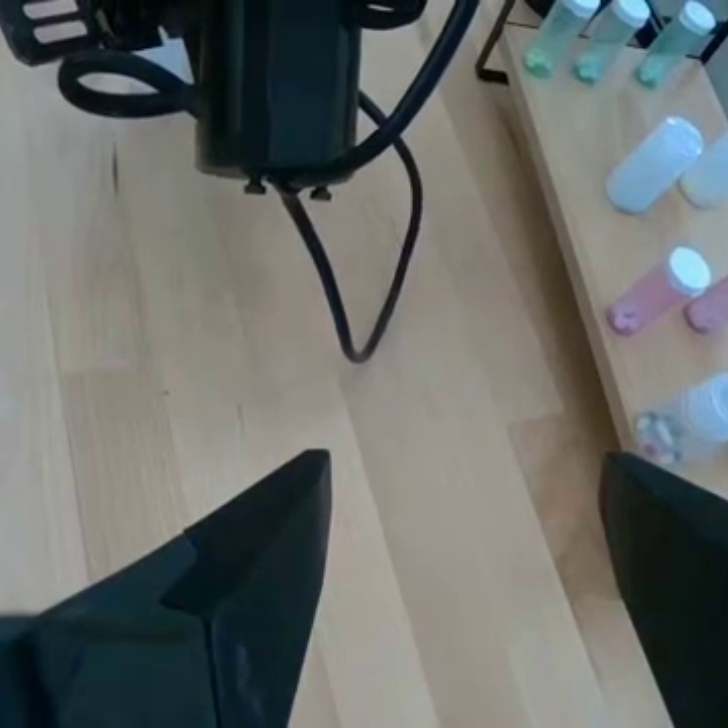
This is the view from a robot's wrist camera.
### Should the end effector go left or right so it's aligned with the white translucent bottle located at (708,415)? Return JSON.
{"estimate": "right"}

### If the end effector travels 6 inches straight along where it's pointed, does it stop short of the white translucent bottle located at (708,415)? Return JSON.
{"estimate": true}

